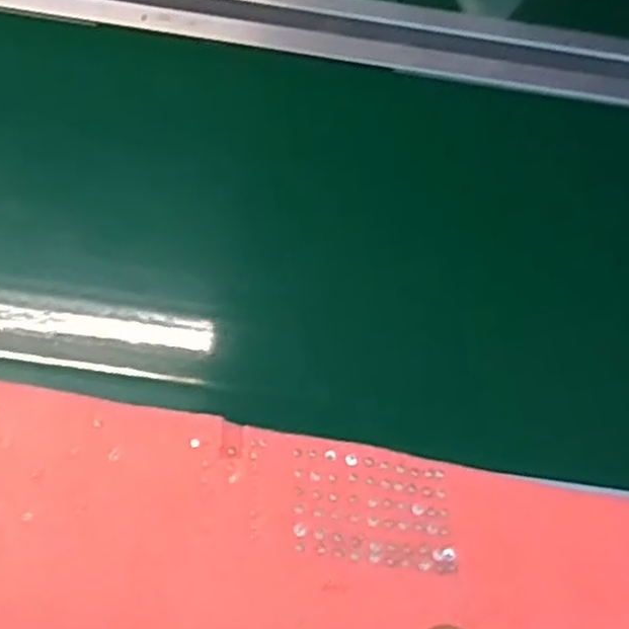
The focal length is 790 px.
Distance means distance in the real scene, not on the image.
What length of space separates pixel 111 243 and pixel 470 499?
0.659 meters

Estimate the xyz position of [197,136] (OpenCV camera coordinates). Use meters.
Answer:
(-0.140, -0.210, 0.925)

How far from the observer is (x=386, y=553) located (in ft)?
1.250

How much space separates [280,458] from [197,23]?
441 mm

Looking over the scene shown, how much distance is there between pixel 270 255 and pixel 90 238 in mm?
222

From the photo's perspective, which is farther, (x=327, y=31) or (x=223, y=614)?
(x=327, y=31)

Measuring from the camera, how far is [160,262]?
37.59 inches

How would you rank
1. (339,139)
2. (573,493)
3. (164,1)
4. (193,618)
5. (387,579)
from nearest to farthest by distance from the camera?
(193,618) < (387,579) < (573,493) < (164,1) < (339,139)

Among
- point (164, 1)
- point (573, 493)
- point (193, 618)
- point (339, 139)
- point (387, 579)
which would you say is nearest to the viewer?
point (193, 618)

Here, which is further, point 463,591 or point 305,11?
point 305,11

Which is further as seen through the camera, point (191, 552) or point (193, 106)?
point (193, 106)

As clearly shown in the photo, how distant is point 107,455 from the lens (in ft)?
1.236

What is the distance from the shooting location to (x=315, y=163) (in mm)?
886

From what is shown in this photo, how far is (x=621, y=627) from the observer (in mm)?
386

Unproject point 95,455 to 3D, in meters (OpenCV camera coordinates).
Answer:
(-0.107, 0.069, 0.375)

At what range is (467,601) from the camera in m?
0.377

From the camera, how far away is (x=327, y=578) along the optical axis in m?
0.366

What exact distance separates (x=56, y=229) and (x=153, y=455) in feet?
2.054

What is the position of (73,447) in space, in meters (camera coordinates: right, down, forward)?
(-0.119, 0.065, 0.377)

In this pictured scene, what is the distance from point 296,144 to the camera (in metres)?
0.885

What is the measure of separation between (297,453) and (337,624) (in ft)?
0.287

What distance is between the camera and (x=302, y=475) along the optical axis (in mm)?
398

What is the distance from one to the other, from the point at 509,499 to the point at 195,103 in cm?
65.8
